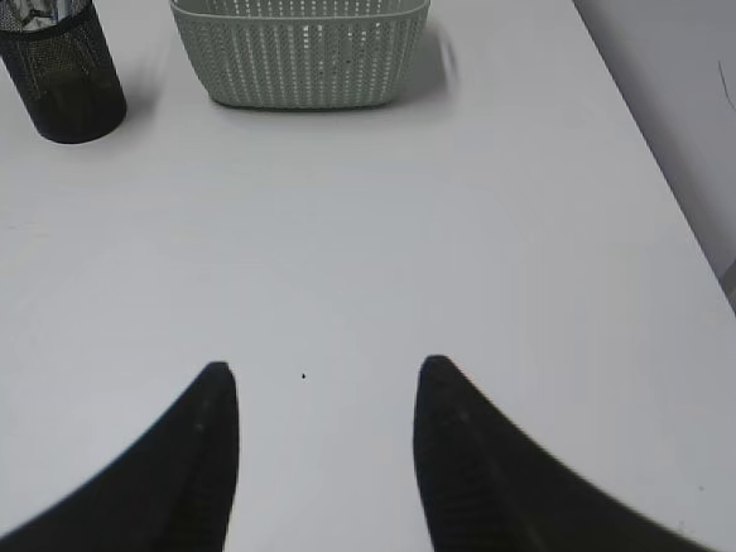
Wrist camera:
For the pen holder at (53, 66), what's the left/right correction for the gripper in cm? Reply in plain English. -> I'd say 19.7 cm left.
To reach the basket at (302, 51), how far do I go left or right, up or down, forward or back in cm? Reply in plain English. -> You'd move 1.2 cm left, 3.5 cm up and 40.8 cm forward.
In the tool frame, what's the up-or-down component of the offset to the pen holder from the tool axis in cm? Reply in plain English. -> About 2.6 cm up.
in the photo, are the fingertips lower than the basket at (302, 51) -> Yes.
